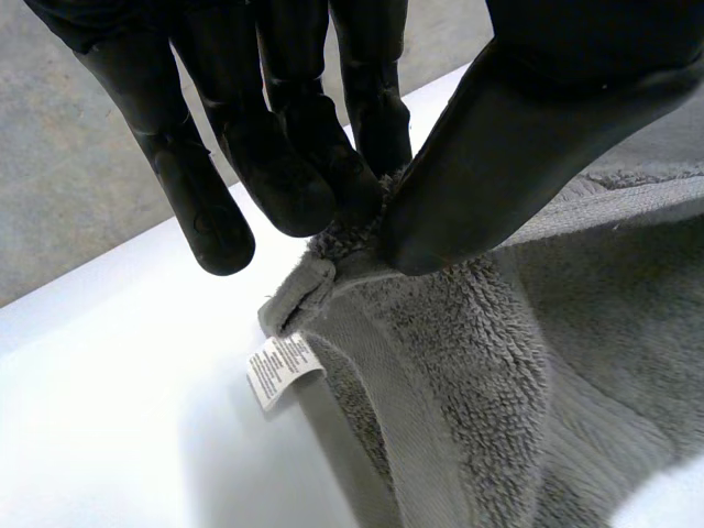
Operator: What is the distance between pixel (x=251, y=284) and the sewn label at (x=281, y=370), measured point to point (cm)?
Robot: About 12.2 cm apart.
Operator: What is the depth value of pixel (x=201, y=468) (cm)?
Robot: The depth is 23.0 cm.
